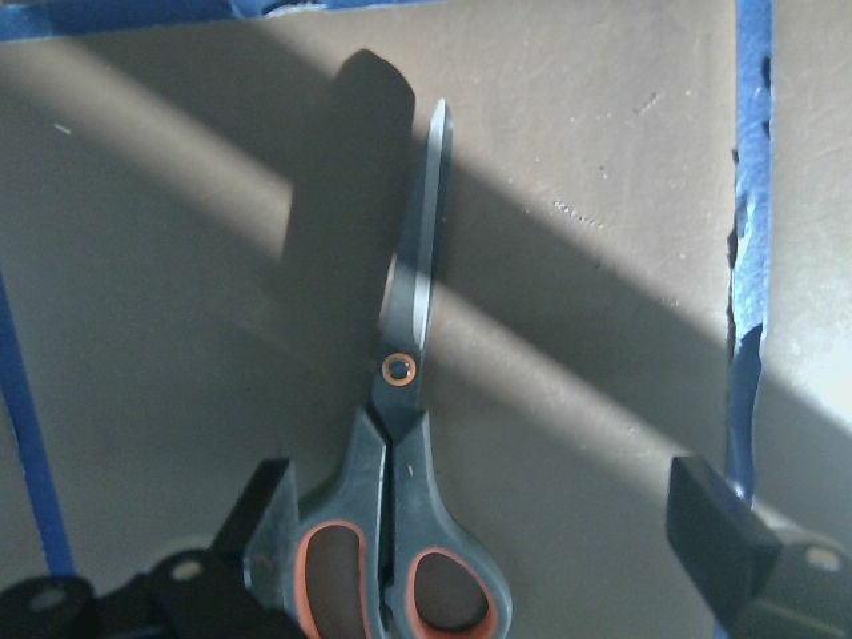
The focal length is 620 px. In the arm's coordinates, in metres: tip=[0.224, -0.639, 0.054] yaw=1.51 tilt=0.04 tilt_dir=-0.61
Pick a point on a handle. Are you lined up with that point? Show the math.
Handle: pixel (427, 535)
Spot straight below the gripper: (477, 405)
Offset right in the picture ≈ -0.016 m
Offset up in the picture ≈ -0.038 m
Picture right, in the arm's axes = (cos(yaw), sin(yaw)) = (cos(1.51), sin(1.51)) = (0.061, 0.998)
Picture up, in the arm's axes = (-sin(yaw), cos(yaw)) = (-0.998, 0.061)
Move = offset right × picture right + offset up × picture up = -0.016 × (0.061, 0.998) + (-0.038) × (-0.998, 0.061) = (0.037, -0.018) m
Goal = tip + move = (0.224, -0.639) + (0.037, -0.018) = (0.261, -0.657) m
Length of the move = √(0.037² + (-0.018)²) = 0.041 m
Lined up (within 0.02 m)? 0.041 ≥ 0.02, so no
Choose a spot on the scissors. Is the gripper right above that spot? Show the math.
Scissors: pixel (382, 499)
Spot straight below the gripper: (477, 405)
Offset right in the picture ≈ -0.029 m
Offset up in the picture ≈ -0.026 m
Picture right, in the arm's axes = (cos(yaw), sin(yaw)) = (cos(1.51), sin(1.51)) = (0.061, 0.998)
Picture up, in the arm's axes = (-sin(yaw), cos(yaw)) = (-0.998, 0.061)
Move = offset right × picture right + offset up × picture up = -0.029 × (0.061, 0.998) + (-0.026) × (-0.998, 0.061) = (0.024, -0.031) m
Goal = tip + move = (0.224, -0.639) + (0.024, -0.031) = (0.248, -0.670) m
Length of the move = √(0.024² + (-0.031)²) = 0.039 m
Lined up (within 0.02 m)? 0.039 ≥ 0.02, so no
